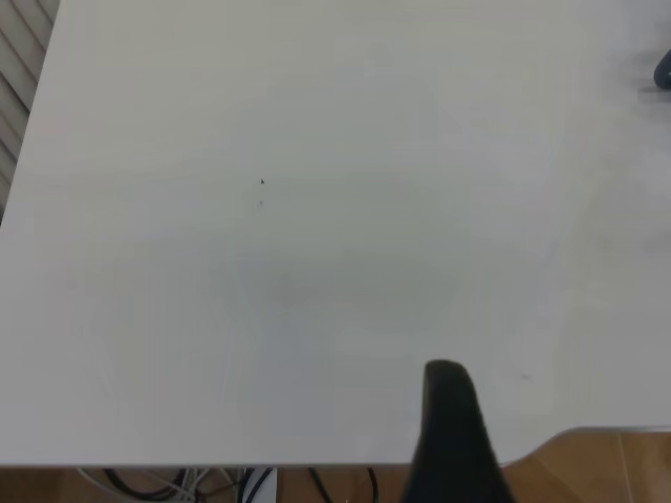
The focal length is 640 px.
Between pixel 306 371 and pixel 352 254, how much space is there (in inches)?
4.01

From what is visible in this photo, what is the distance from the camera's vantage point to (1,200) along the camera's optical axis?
836 mm

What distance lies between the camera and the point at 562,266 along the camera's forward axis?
0.50 meters

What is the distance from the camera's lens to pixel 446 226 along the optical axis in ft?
1.70

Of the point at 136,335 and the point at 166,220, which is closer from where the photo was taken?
the point at 136,335

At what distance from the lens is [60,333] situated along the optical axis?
19.27 inches

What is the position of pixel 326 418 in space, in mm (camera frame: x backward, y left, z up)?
(-455, 11, -113)

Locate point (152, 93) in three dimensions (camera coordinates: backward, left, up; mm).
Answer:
(-589, 173, 151)

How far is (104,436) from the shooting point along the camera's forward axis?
455 mm

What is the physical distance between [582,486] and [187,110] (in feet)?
3.48

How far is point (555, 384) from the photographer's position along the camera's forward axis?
0.46m

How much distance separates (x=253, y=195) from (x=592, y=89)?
31.5 cm

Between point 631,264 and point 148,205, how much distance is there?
1.277 ft

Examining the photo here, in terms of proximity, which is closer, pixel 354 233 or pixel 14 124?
pixel 354 233

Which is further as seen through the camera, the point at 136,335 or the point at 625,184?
the point at 625,184

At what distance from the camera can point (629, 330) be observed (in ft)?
1.56

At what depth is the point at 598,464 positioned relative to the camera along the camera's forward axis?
1257 millimetres

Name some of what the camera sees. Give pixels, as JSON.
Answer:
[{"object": "cup", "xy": [663, 71]}]
